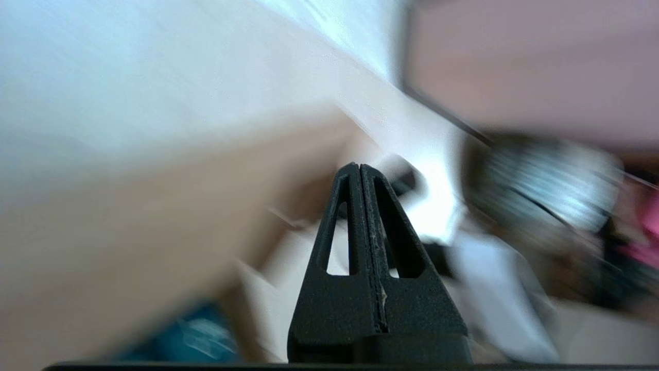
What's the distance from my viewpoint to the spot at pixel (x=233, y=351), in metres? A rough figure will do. 0.54
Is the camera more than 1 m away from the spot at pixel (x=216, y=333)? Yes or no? no
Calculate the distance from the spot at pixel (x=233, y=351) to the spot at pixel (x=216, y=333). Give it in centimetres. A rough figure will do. 4
